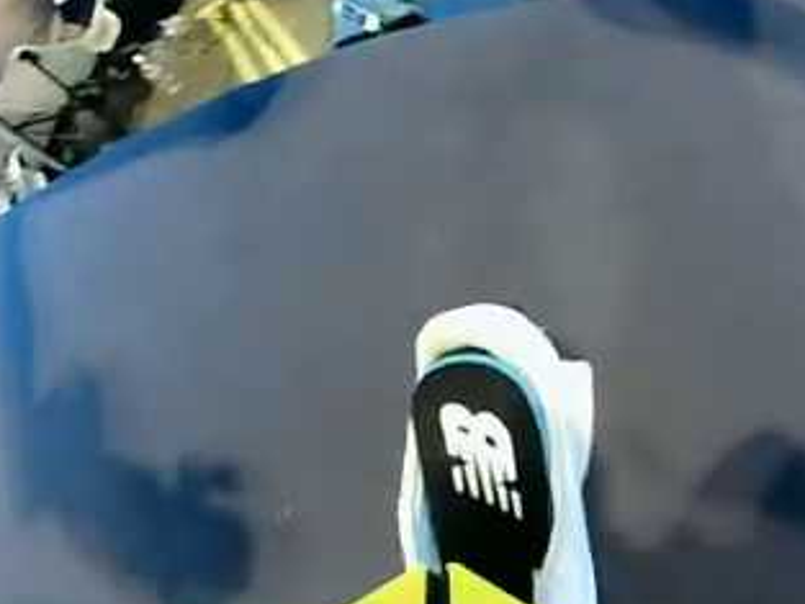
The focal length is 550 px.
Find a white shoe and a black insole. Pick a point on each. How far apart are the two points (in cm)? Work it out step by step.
White shoe: pixel (556, 386), depth ~ 23.4 cm
Black insole: pixel (477, 425), depth ~ 22.8 cm
Gap across the image ~ 3.9 cm
Depth gap = 23.4 - 22.8 = 0.6 cm
Distance = sqrt(gap across the image**2 + depth gap**2) = sqrt(3.9**2 + 0.6**2) = 3.9 cm
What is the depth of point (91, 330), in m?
0.45
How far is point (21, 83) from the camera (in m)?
1.23
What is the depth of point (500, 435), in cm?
22.7
